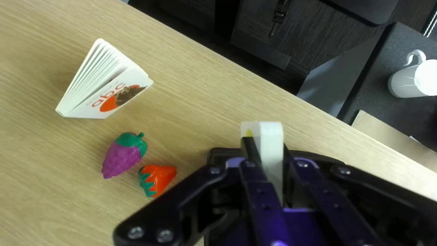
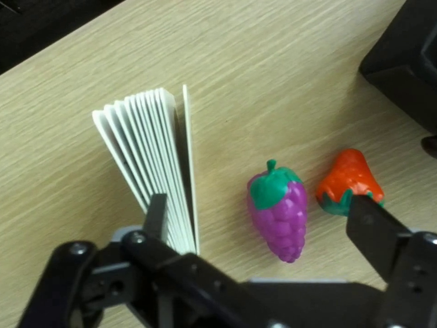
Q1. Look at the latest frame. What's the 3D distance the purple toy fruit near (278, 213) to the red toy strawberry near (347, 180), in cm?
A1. 5.6

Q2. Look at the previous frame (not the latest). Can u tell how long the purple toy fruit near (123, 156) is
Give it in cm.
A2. 6.5

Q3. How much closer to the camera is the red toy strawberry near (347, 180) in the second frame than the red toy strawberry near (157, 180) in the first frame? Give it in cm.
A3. 9.2

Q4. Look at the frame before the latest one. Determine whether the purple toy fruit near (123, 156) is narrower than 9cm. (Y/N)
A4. Y

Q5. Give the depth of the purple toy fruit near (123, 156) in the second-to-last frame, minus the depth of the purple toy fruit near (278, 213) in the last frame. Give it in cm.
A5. 9.3

